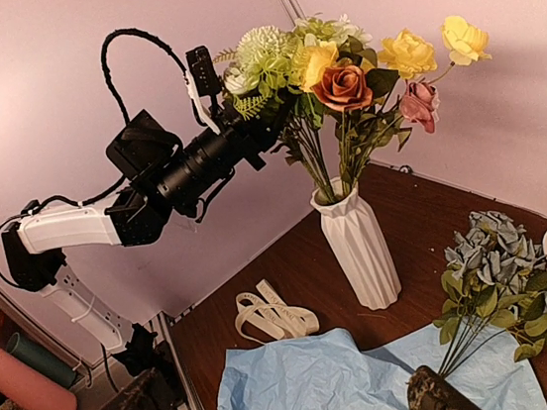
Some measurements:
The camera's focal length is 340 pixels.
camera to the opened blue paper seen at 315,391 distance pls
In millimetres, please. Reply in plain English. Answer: From the lens, the opened blue paper seen at 315,391 is about 455 mm away.
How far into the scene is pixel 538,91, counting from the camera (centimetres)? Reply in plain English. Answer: In camera coordinates, pixel 538,91 has a depth of 38.7 cm.
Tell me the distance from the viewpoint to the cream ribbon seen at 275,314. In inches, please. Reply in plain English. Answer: Measured from the camera, the cream ribbon seen at 275,314 is 25.7 in away.
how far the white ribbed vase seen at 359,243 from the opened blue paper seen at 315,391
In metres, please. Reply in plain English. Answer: The distance of the white ribbed vase seen at 359,243 from the opened blue paper seen at 315,391 is about 0.237 m.
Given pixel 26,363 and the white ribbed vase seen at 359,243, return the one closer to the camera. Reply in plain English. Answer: For pixel 26,363 versus the white ribbed vase seen at 359,243, closer to the camera is the white ribbed vase seen at 359,243.
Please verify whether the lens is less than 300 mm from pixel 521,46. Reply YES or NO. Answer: NO.
